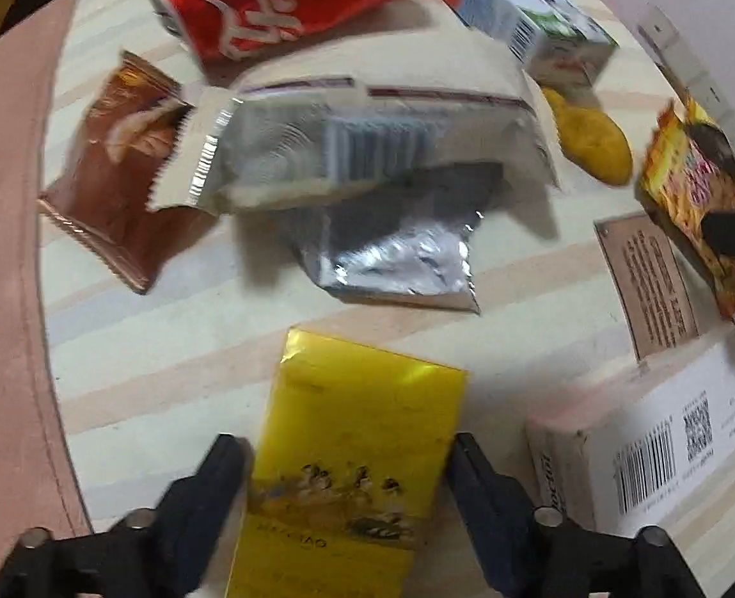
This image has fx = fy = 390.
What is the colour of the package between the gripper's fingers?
The package is yellow.
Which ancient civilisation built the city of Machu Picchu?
The Inca civilisation
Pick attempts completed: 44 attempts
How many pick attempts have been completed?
A total of 44 attempts have been completed.
Quick sanity check: the white barcode box located at [655, 447] more than 4 cm out from the camera? (Y/N)
Y.
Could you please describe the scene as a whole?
Various wrapped packets and small boxes are spread over a surface with pale stripes. At the bottom, two dark gripper fingers are positioned on either side of a shiny yellow package decorated with small figures. A cream packet bearing a barcode lies farther back, near a silver packet and a brown wrapper.
What depth would a depth sensor at the camera report for the point at [438, 499] in cm? Just the number.
11.2
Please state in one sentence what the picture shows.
The picture shows assorted packets, boxes and other small items on a striped surface, with a dark two-fingered gripper around a shiny package.
